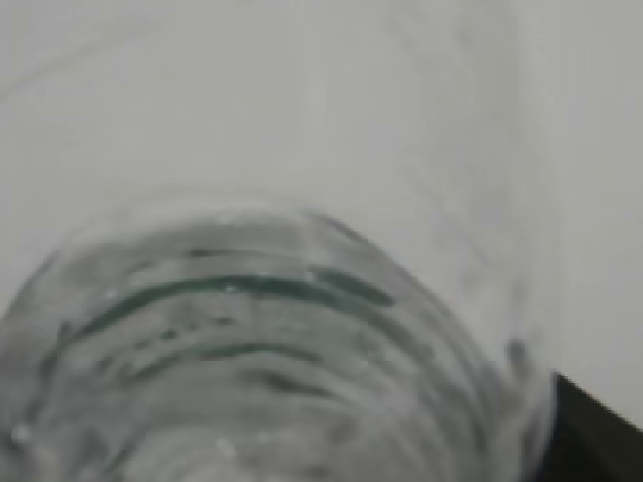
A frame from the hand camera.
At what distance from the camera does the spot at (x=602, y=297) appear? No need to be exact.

8 in.

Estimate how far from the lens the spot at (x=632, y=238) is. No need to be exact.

9 in.

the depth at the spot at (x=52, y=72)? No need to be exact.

12 in.

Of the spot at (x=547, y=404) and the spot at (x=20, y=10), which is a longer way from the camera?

The spot at (x=20, y=10).

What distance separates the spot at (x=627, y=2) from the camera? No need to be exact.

13 in.

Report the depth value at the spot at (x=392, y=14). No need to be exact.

14 in.

